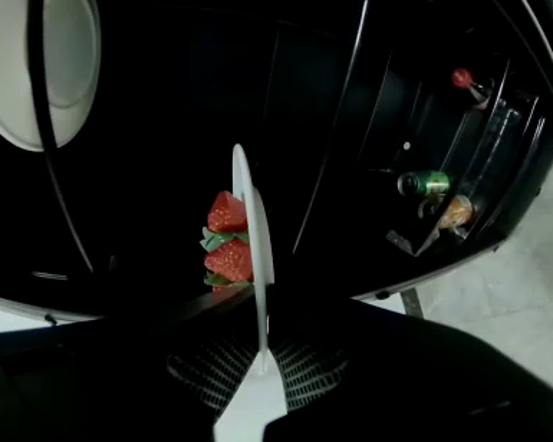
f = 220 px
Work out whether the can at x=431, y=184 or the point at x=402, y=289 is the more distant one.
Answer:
The can at x=431, y=184.
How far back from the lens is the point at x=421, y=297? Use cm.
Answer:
~80.0 cm.
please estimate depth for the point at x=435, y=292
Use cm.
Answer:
~73.5 cm.
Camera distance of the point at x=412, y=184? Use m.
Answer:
~0.408 m.
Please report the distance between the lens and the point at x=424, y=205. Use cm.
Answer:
~38.9 cm.
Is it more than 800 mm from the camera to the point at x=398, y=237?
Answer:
No.
